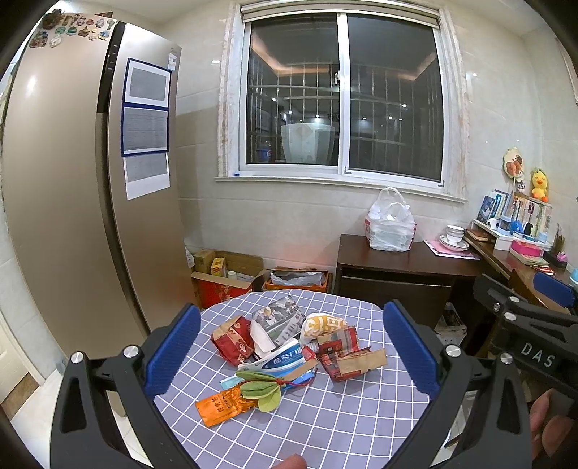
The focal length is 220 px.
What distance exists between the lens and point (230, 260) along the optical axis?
1.557 metres

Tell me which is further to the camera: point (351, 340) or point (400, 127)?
point (400, 127)

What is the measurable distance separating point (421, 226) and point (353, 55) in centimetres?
116.0

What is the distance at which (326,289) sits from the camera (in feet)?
4.124

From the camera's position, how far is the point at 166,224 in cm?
99.5

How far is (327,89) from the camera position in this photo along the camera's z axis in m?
1.153

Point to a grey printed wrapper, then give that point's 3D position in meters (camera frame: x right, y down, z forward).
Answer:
[278, 318], at (-0.025, 0.157, 0.437)

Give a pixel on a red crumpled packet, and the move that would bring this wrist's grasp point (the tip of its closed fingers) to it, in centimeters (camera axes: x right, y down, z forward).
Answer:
(233,337), offset (-10.9, 14.9, 25.5)

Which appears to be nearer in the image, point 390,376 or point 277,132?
point 390,376

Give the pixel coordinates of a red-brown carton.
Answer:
(347,355)

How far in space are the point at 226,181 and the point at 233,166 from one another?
11.8cm

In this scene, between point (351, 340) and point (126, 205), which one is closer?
point (351, 340)

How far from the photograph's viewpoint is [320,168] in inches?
52.23

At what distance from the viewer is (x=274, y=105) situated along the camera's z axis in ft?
4.211

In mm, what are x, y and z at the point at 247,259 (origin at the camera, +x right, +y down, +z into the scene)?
(-301, 127, 1520)

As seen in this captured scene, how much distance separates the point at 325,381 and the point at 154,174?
102.4 cm

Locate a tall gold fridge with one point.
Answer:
(72, 198)

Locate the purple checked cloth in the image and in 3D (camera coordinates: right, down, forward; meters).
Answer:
(325,415), at (0.057, 0.283, 0.275)

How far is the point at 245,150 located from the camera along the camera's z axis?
1418 millimetres

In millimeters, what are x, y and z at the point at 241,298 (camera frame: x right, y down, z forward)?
(-133, 155, 580)

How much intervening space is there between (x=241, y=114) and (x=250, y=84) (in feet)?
0.811

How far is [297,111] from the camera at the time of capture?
1268 mm

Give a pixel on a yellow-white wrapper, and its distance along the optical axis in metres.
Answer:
(323,325), 0.406 metres
